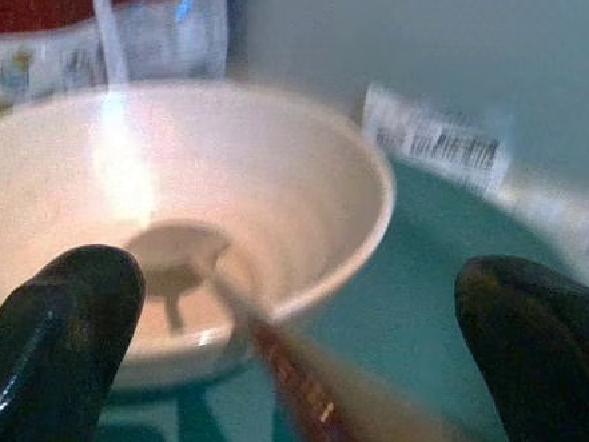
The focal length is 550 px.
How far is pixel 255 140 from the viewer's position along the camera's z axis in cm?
22.9

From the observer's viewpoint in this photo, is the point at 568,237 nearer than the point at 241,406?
No

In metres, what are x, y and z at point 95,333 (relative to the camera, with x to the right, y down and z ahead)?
(-0.029, 0.017, 0.078)

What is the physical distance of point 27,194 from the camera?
206mm

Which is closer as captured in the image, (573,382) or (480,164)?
(573,382)

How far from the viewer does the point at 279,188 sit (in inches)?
8.71

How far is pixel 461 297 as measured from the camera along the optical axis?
101mm

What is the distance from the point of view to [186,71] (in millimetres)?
288

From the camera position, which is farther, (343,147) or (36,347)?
(343,147)

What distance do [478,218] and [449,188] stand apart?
0.068 feet

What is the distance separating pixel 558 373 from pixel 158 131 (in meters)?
0.198

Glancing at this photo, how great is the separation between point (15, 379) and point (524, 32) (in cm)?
21.8

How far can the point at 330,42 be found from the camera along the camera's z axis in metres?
0.279

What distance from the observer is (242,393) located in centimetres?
18.2

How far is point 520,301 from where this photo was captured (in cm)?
8.2

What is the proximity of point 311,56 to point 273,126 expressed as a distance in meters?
0.082

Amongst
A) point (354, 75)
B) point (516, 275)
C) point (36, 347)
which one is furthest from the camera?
point (354, 75)

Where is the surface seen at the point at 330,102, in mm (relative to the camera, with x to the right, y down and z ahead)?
(19, -63, 292)

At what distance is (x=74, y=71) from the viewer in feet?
0.771

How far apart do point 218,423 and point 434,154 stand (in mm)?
155

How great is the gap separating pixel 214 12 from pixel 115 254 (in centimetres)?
22.5

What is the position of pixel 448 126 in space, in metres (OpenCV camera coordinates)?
(0.069, -0.043, 0.251)

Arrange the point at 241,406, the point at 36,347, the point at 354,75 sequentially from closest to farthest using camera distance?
the point at 36,347 → the point at 241,406 → the point at 354,75
